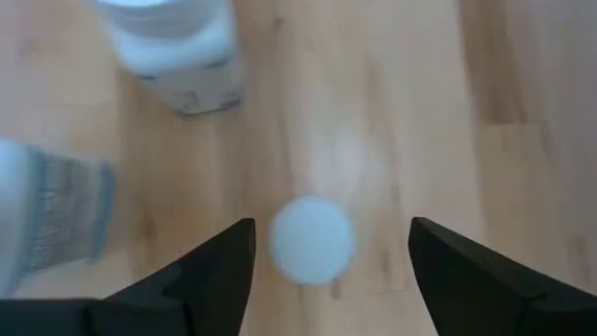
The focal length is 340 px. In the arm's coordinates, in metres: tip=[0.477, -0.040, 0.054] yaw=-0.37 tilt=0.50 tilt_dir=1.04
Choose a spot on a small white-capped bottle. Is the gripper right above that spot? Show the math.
Small white-capped bottle: pixel (169, 21)
Where the gripper would land: (333, 234)
Offset right in the picture: about -0.049 m
Offset up in the picture: about 0.059 m
Picture right, in the arm's axes = (cos(yaw), sin(yaw)) = (cos(-0.37), sin(-0.37)) = (0.932, -0.362)
Picture up, in the arm's axes = (-sin(yaw), cos(yaw)) = (0.362, 0.932)
Move = offset right * picture right + offset up * picture up = -0.049 * (0.932, -0.362) + 0.059 * (0.362, 0.932) = (-0.024, 0.073) m
New position = tip + move = (0.477, -0.040) + (-0.024, 0.073) = (0.453, 0.033) m
Length of the move = sqrt((-0.024)^2 + 0.073^2) = 0.077 m
Lined up (within 0.02 m)? 0.077 >= 0.02, so no
